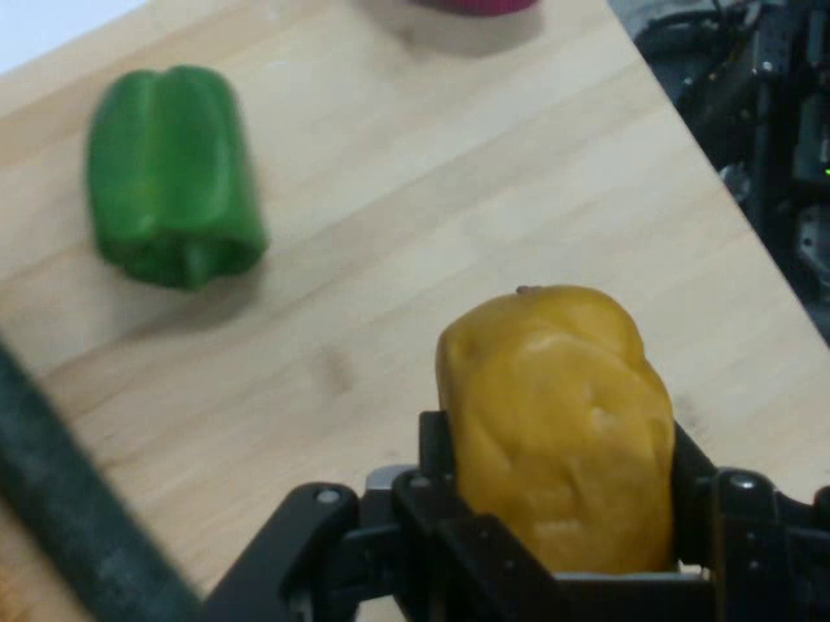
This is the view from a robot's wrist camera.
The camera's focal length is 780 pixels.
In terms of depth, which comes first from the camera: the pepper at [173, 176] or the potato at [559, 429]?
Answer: the potato
